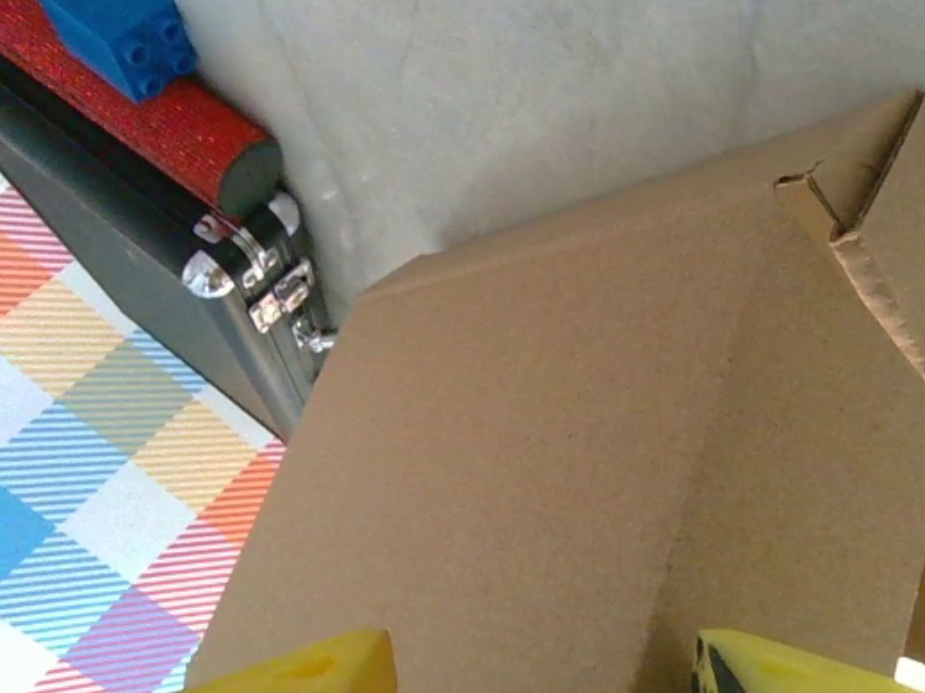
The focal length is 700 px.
Prompt: If this photo were flipped vertically, which side would the box at (633, 421) be on, left or right? Return JSON.
Response: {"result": "right"}

Prompt: With respect to the red roll, does a rightward slide of the gripper in the camera image move it toward it or away from it? Return JSON.
Response: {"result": "away from it"}

Prompt: If an object sitting exactly at the photo's centre swapped places with the red roll, which way would that object move, left or right? Return JSON.
Response: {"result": "left"}

